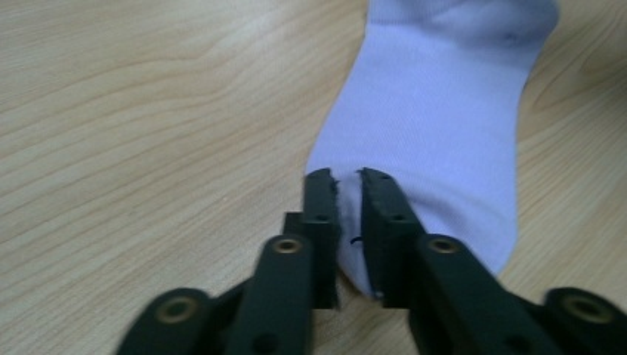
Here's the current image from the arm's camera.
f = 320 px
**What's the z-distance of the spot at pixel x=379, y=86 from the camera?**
0.151 metres.

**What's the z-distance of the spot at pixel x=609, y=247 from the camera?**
0.121 metres.

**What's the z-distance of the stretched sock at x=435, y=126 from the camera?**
0.141 metres.

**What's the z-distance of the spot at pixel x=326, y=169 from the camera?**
0.101 metres.

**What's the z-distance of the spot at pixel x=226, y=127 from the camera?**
0.135 metres.

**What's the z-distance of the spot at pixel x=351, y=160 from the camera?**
0.113 metres.

